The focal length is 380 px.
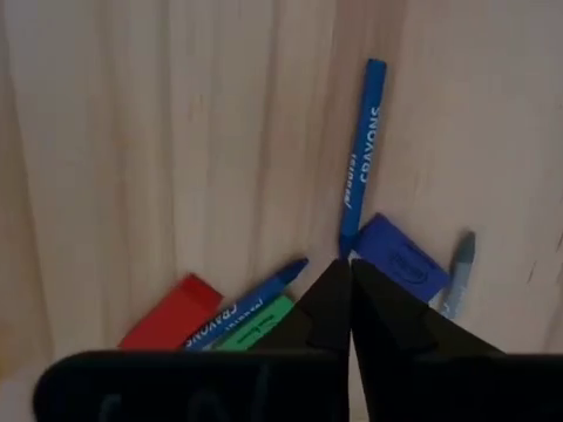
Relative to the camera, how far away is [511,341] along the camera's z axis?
19.9 centimetres

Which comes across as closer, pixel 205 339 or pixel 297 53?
pixel 297 53

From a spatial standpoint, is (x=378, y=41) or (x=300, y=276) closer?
(x=378, y=41)

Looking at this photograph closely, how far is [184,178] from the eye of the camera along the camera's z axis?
6.46 inches

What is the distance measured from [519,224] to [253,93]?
0.141m

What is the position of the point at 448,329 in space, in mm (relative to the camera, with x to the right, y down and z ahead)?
(29, 21, 63)

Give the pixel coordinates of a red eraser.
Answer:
(174, 317)

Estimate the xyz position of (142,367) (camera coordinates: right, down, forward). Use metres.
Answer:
(-0.012, 0.014, 0.035)

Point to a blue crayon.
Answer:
[363, 140]

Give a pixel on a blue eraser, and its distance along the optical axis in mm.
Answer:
(400, 260), 175 mm

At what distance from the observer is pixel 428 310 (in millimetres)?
71

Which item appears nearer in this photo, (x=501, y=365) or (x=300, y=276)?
(x=501, y=365)

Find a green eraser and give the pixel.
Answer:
(257,326)

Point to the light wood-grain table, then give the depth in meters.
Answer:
(155, 129), 0.158 meters

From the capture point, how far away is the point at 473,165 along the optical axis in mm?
166

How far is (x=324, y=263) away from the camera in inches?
7.05

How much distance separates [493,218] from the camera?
0.175 metres

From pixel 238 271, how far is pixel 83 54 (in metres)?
0.106

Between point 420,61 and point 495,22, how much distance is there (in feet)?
0.114

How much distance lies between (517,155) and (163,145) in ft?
0.516

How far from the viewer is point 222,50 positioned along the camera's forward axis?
0.149 metres

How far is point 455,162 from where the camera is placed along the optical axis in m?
0.166
